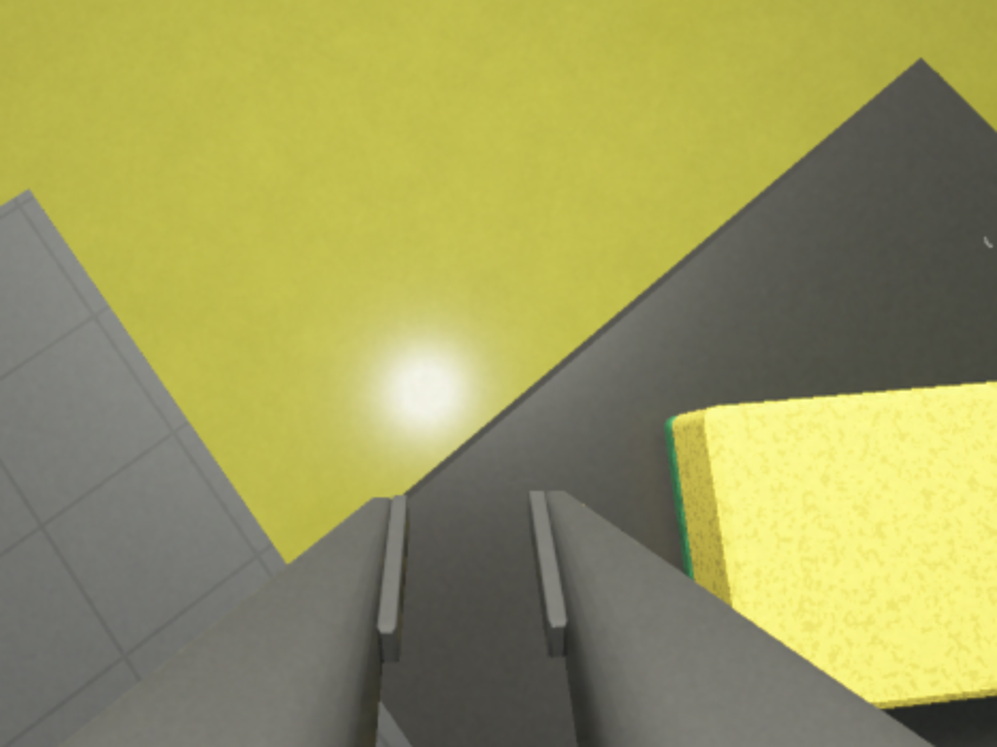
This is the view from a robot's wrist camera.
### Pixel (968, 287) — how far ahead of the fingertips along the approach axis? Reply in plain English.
Pixel (968, 287) is 10.9 centimetres ahead.

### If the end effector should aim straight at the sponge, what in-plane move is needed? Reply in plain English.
Roughly 10.1 centimetres to the right and 4.5 centimetres down.

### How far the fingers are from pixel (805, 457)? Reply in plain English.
roughly 9.7 centimetres

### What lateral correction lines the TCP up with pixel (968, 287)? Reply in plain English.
Roughly 14.2 centimetres to the right.

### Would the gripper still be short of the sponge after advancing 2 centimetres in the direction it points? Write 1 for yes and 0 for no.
1

